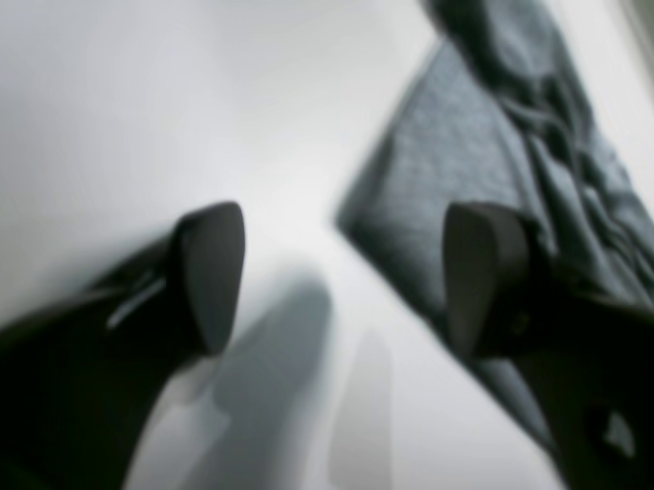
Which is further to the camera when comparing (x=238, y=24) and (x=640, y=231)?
(x=640, y=231)

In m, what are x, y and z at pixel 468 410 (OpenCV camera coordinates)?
(0.068, 0.079, 0.173)

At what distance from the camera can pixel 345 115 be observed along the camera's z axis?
167mm

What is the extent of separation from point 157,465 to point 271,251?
2.86 inches

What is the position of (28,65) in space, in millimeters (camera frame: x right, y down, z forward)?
(-84, -51, 109)

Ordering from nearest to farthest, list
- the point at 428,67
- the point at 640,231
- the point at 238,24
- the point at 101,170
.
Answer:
1. the point at 101,170
2. the point at 238,24
3. the point at 428,67
4. the point at 640,231

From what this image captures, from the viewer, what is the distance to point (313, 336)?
0.454ft

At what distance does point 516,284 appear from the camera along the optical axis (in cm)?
7.4

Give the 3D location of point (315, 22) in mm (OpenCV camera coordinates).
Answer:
(-5, -100, 168)

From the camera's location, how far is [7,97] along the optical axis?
4.11 inches

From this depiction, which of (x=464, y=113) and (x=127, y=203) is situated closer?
(x=127, y=203)

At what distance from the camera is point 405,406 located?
0.506 ft

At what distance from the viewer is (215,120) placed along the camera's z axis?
0.440 feet

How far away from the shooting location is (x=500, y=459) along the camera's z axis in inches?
6.99

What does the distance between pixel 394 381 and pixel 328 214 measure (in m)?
0.076

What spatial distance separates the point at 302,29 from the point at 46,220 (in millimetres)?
124

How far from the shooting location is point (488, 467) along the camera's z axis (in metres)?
0.172

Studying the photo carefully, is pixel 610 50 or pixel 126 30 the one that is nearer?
pixel 126 30

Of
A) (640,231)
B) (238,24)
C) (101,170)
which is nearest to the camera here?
(101,170)

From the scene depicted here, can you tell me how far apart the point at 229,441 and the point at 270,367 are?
25mm

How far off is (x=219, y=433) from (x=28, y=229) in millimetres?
79

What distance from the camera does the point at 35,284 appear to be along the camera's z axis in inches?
3.93

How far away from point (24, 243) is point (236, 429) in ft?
0.260
